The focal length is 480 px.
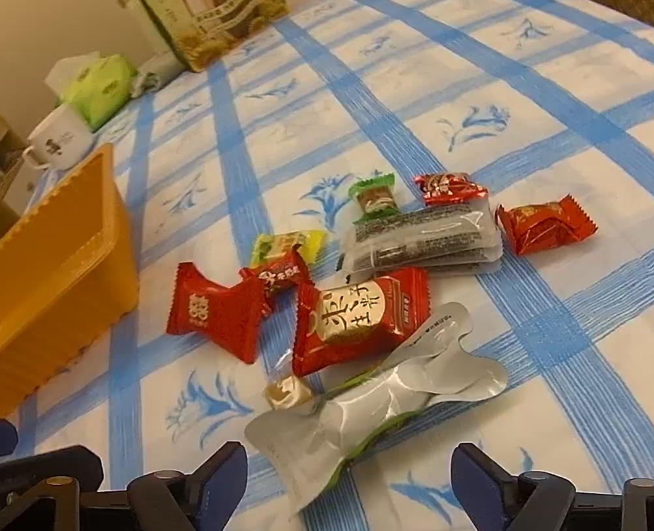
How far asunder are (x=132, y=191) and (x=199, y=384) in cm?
30.6

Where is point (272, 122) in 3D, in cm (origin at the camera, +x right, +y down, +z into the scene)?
(-5.2, -13.8, 45.4)

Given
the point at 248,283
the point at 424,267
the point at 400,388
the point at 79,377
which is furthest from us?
the point at 79,377

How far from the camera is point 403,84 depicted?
1.333 ft

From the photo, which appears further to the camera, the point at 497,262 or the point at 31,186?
the point at 31,186

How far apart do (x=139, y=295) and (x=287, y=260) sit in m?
0.15

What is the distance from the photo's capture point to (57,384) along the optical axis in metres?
0.34

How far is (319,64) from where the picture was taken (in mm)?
511

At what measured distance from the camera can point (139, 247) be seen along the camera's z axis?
0.41 m

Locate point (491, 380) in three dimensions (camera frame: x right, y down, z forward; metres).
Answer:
(0.068, 0.046, 0.188)

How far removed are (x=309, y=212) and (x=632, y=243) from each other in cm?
20.6

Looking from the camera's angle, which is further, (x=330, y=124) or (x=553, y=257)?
(x=330, y=124)

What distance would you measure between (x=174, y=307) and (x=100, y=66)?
0.68m

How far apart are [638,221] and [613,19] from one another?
11.13 inches

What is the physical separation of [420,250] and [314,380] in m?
0.08

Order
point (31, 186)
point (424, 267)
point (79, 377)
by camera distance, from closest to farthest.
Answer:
point (424, 267) → point (79, 377) → point (31, 186)

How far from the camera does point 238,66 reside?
2.050ft

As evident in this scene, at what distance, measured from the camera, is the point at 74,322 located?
0.32 m

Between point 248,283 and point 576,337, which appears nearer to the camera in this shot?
point 576,337

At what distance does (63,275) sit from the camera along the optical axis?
454 millimetres

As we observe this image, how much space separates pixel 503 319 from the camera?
0.22 meters

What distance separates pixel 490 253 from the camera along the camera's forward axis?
232 millimetres

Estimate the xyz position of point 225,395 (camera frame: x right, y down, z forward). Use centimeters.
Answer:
(-5.7, 7.1, 26.1)
